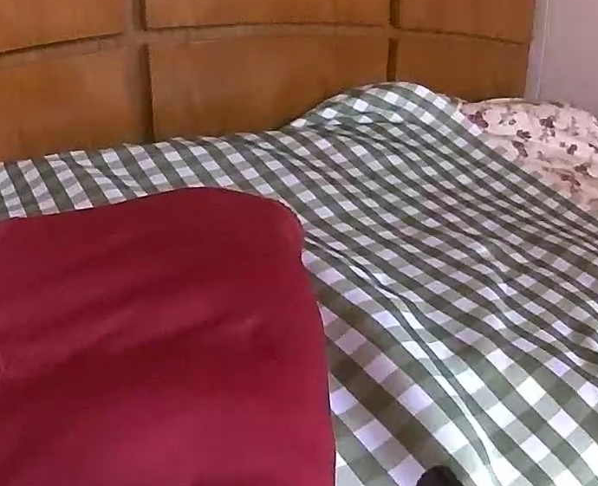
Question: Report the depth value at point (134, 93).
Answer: 0.602 metres

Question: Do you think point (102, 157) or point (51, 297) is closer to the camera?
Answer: Point (51, 297)

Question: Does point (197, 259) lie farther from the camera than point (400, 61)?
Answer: No

